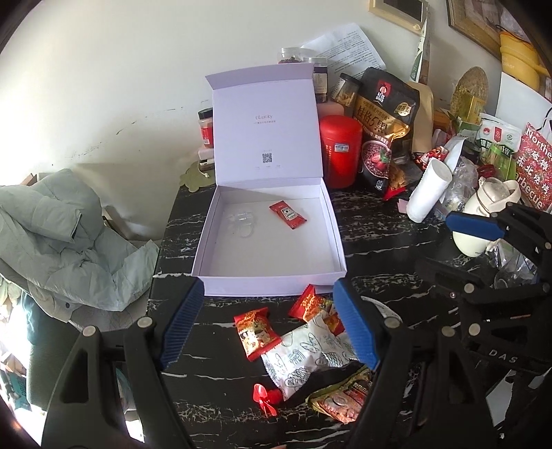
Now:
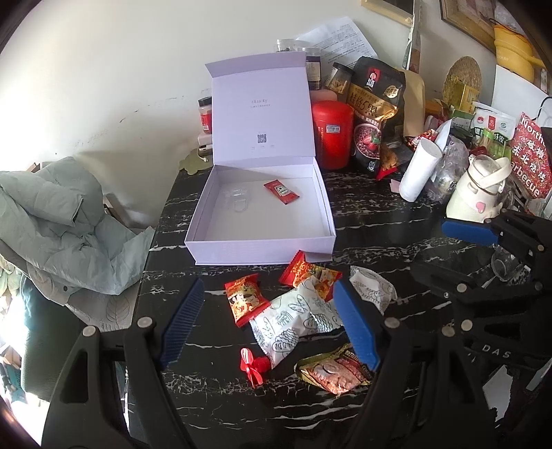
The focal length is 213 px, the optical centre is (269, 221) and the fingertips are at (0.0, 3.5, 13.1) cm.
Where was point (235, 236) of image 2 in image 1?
[243, 268]
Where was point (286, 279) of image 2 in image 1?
[296, 313]
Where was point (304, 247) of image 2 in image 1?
[314, 281]
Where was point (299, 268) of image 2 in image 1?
[309, 303]
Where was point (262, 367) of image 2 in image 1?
[275, 398]
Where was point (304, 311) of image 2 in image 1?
[316, 350]
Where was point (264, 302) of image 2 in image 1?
[275, 338]
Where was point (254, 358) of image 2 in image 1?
[267, 392]
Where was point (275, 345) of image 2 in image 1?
[287, 381]
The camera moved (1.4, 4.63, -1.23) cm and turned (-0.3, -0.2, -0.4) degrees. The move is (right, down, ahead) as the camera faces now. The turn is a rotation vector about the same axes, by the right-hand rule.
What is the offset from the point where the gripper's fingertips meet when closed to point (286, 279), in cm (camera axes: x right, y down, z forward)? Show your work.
Match in image 1: (296, 313)
Lens distortion: too large to triangulate
Depth by eye ~ 29.3 cm
Right of the camera ~ 2.4 cm
Down from the camera ~ 8.3 cm
Offset = (right, down, depth) - fingertips = (2.4, 8.3, 29.3) - (0.0, 3.5, 13.1) = (2.4, 4.8, 16.2) cm
Between the fingers? no
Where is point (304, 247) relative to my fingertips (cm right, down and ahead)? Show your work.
Match in image 1: (314, 281)
Lens distortion: too large to triangulate
Depth by eye ~ 29.5 cm
Right of the camera = (x - centre x) * depth / focal length = (304 - 269) * 29.5 / 213 = 4.8 cm
Down from the camera = (y - centre y) * depth / focal length = (247 - 221) * 29.5 / 213 = 3.6 cm
Offset = (right, down, depth) - fingertips = (4.8, 3.6, 29.5) - (0.0, 3.5, 13.1) = (4.8, 0.1, 16.4) cm
Between the fingers? no
